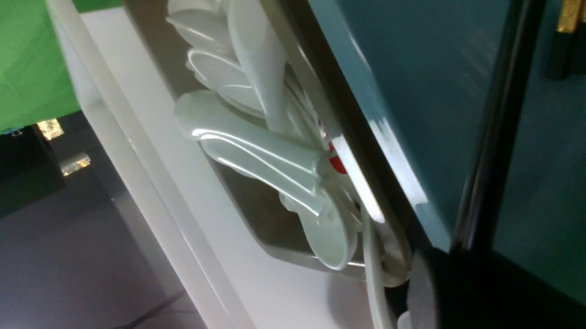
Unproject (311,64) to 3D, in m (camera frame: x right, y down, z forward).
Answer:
(0.005, -0.049, 0.189)

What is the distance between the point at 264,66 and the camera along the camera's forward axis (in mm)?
227

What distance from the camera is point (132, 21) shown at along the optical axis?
13.84 inches

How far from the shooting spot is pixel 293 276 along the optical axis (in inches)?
16.57

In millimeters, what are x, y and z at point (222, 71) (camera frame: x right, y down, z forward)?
(-48, -60, 249)

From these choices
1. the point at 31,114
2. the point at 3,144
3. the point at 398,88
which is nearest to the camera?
the point at 398,88

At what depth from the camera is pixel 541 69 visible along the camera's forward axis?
15.7 centimetres

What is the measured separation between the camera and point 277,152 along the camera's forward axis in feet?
0.809

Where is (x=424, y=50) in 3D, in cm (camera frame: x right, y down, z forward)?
(4.7, -4.7, 16.1)

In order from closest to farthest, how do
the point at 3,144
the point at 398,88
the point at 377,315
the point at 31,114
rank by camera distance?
1. the point at 398,88
2. the point at 377,315
3. the point at 31,114
4. the point at 3,144

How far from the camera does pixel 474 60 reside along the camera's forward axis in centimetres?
16.6

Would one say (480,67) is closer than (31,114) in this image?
Yes

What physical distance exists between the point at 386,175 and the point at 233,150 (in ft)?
0.373

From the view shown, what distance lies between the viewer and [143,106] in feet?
1.180

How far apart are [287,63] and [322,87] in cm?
4.9

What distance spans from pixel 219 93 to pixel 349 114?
11.2 cm

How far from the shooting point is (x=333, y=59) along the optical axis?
0.193 m

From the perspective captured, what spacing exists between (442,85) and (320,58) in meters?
0.059

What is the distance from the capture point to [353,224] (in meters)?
0.221

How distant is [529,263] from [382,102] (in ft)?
0.270

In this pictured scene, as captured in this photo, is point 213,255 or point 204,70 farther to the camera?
point 213,255

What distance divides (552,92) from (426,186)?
0.198ft

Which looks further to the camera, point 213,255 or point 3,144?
point 3,144
